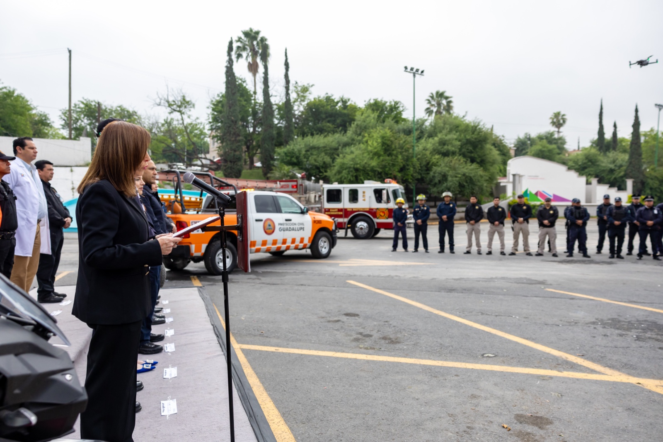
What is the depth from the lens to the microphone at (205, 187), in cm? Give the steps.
Edge pixels: (183, 174), (228, 204)
Physical size parallel to the image plane ~ 34.4 cm
Size in pixels = sqrt((228 - 183)**2 + (204 - 174)**2) = 54 px
Focal length ~ 480 px
Depth = focal length * physical size / size in pixels = 480 * 34.4 / 54 = 305.8 cm
